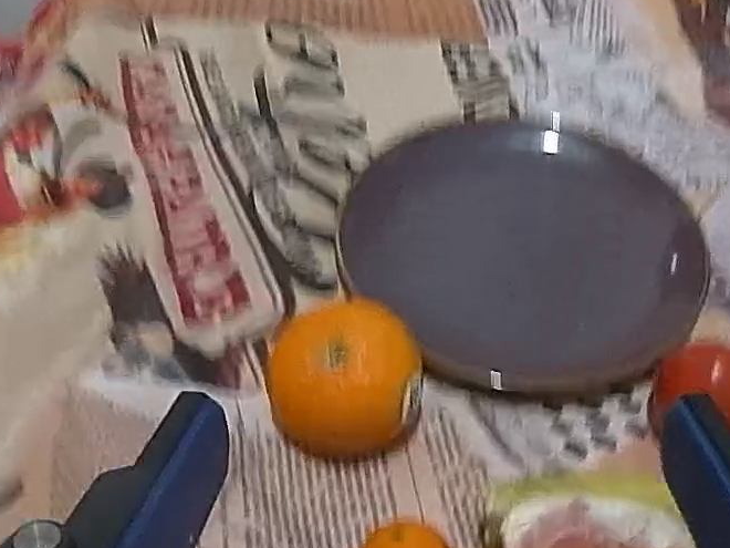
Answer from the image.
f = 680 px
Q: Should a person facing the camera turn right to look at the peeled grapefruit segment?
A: no
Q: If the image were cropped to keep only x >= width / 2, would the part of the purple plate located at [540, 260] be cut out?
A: no
